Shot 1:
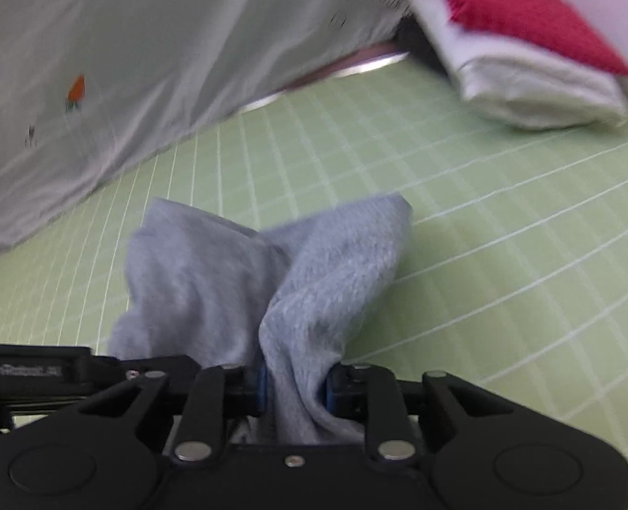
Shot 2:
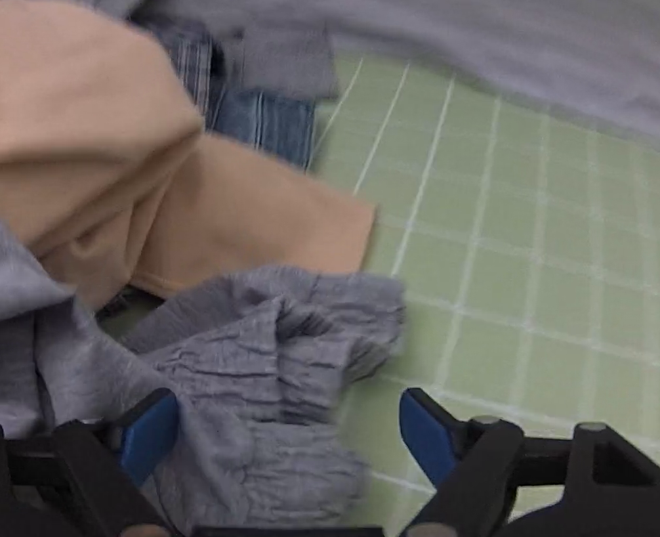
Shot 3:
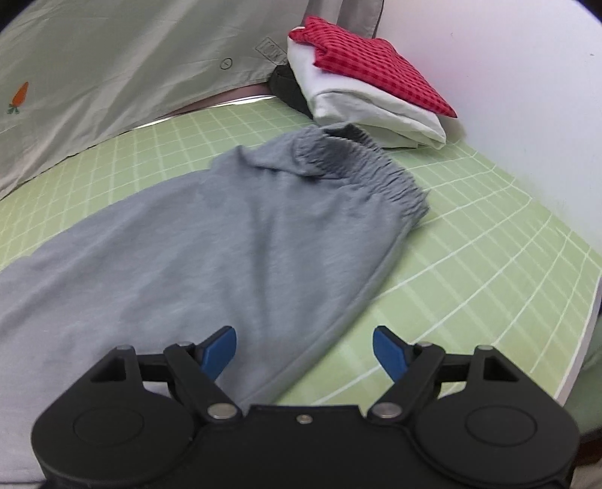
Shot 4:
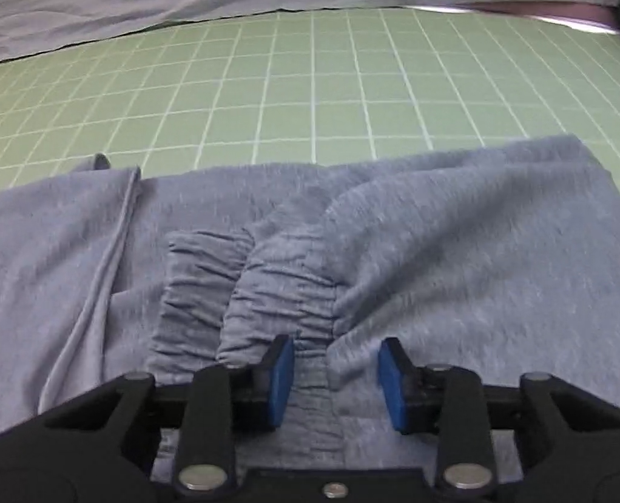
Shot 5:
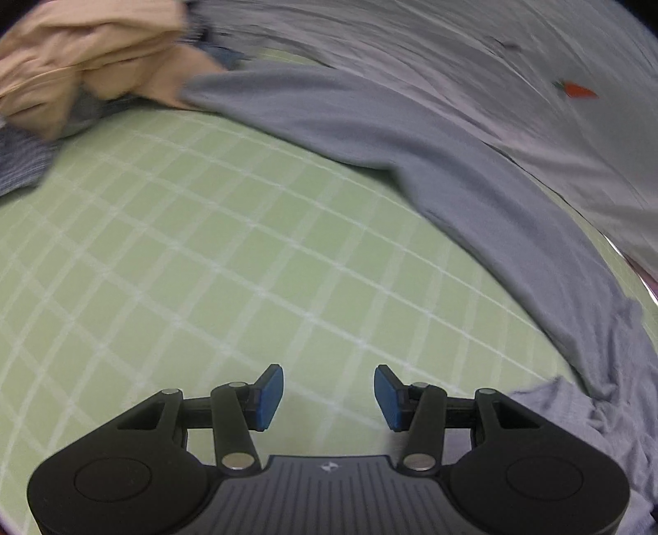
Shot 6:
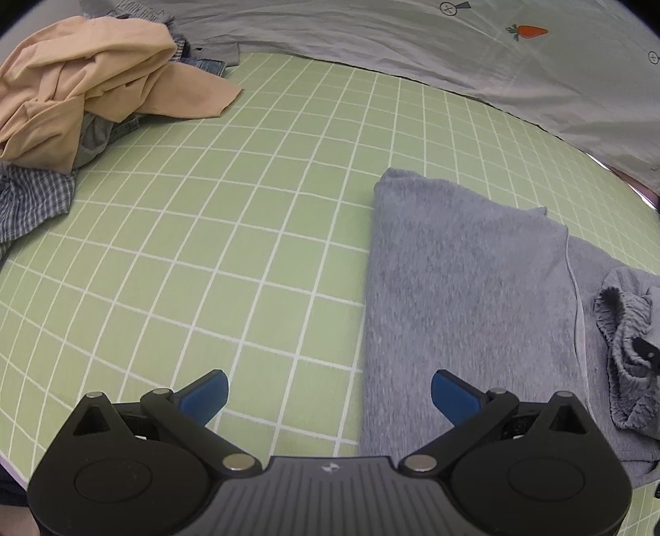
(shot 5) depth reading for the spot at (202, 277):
20 cm
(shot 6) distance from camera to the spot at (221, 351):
20 cm
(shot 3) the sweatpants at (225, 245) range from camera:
23 cm
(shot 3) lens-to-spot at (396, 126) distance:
34 cm
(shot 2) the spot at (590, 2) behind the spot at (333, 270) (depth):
4 cm
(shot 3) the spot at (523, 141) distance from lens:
33 cm
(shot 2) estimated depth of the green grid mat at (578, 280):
25 cm
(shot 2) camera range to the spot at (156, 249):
21 cm
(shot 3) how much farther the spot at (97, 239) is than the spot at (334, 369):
5 cm
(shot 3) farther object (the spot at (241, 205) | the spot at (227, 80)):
the spot at (227, 80)
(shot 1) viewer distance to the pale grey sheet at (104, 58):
40 cm
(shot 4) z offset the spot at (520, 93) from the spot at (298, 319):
18 cm
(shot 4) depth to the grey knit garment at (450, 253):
19 cm
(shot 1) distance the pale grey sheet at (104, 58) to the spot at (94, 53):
2 cm
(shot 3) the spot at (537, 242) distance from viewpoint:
28 cm
